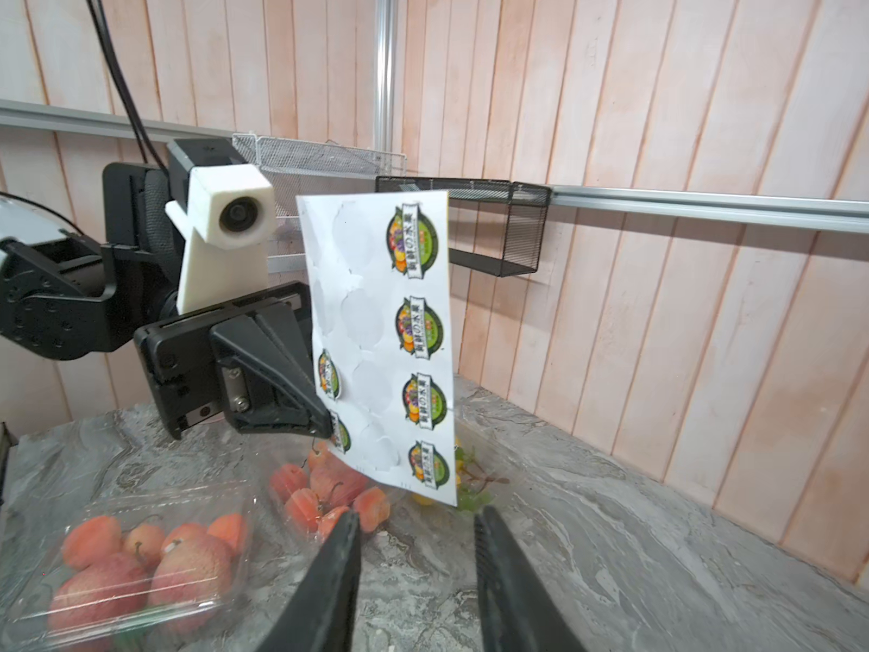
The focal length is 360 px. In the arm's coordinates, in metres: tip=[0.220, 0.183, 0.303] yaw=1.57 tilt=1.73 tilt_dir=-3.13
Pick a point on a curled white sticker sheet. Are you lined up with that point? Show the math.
Curled white sticker sheet: pixel (375, 238)
Where the gripper would land if it went straight down: below the picture
Error right in the picture ≈ -0.021 m
Error up in the picture ≈ 0.062 m
Picture right, in the arm's axes = (cos(yaw), sin(yaw)) = (cos(1.57), sin(1.57)) = (0.001, 1.000)
Picture up, in the arm's axes = (-sin(yaw), cos(yaw)) = (-1.000, 0.001)
Move = error right · picture right + error up · picture up = -0.021 · (0.001, 1.000) + 0.062 · (-1.000, 0.001) = (-0.062, -0.021) m
Goal = tip + move = (0.220, 0.183) + (-0.062, -0.021) = (0.158, 0.162) m
Distance to move = √((-0.062)² + (-0.021)²) = 0.065 m
Lined up (within 0.02 m)? 0.065 ≥ 0.02, so no
